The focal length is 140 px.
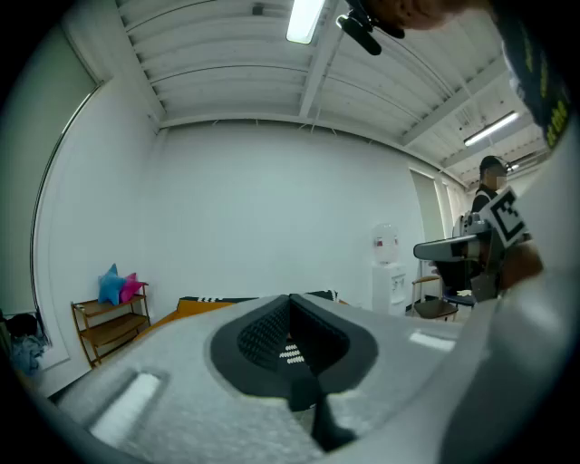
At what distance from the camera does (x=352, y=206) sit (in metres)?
1.570

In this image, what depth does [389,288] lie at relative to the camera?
121.4cm

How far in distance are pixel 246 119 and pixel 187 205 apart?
1.356m

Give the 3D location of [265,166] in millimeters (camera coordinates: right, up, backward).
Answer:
(-283, 725, -1438)

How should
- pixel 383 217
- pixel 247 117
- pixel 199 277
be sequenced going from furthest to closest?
pixel 383 217
pixel 247 117
pixel 199 277

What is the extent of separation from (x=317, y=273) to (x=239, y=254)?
0.810 meters

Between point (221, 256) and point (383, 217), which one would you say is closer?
point (221, 256)

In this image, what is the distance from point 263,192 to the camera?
54.81 inches

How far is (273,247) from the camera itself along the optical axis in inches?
52.43

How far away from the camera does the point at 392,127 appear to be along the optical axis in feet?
5.298

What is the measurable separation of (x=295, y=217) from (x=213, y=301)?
115.9cm

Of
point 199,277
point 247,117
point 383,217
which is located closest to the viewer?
point 199,277

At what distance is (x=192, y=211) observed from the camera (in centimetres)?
122.5

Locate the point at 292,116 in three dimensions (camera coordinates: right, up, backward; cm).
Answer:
(2.4, 141.6, -140.1)

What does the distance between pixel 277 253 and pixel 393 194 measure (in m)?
1.925

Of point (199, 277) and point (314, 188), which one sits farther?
point (314, 188)

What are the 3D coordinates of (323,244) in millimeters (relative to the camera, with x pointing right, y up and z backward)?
(350, -144, -1432)

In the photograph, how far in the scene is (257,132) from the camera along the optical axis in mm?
1489

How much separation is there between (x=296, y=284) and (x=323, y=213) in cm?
81.0

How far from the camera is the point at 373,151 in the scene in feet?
5.997

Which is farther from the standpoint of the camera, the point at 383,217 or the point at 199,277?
the point at 383,217

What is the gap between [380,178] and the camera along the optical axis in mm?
1753

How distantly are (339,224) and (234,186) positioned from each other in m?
1.224
